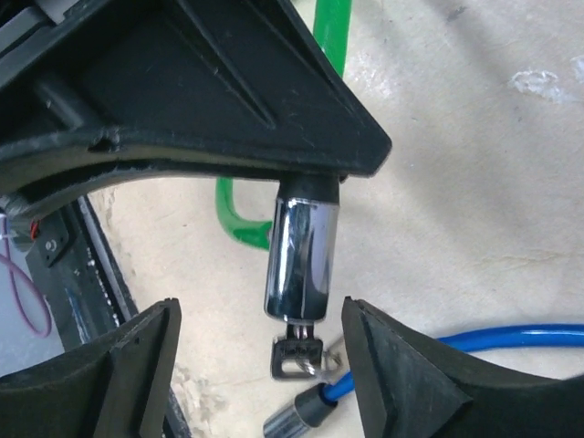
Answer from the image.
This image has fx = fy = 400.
lens-to-small black-headed key at (295, 354) distance	13.5 cm
lens-to-spot at (569, 364) distance	21.2 cm
lens-to-spot at (169, 77) distance	10.6 cm
lens-to-spot at (411, 80) distance	25.4 cm
lens-to-spot at (348, 271) distance	27.7 cm
lens-to-spot at (10, 283) distance	53.5 cm
the spot at (41, 172) distance to camera	9.9 cm
measured depth of the spot at (55, 142)	8.8 cm
